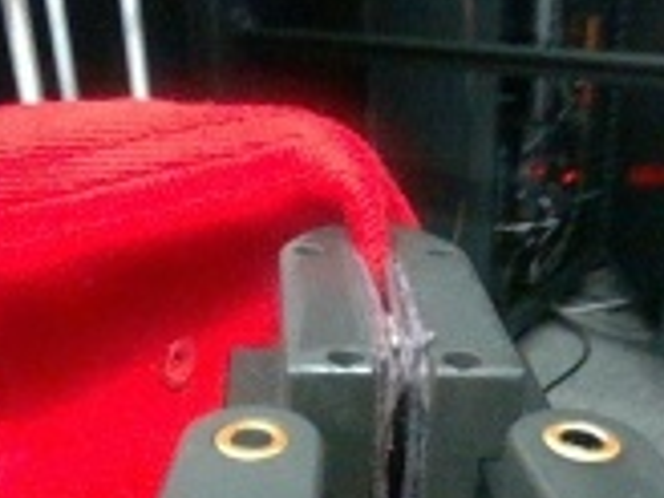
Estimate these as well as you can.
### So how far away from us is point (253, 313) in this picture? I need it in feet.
I'd say 0.5 ft.

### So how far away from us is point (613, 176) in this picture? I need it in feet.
I'd say 7.1 ft.

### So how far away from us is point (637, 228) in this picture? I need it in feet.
I'd say 6.5 ft.

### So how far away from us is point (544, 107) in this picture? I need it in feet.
I'd say 6.8 ft.

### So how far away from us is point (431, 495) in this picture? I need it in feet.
I'd say 0.3 ft.

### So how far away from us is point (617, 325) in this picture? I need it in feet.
I'd say 7.2 ft.

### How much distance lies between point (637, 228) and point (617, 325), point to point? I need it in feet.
That's roughly 1.0 ft.

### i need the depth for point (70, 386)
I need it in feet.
Roughly 0.5 ft from the viewpoint.

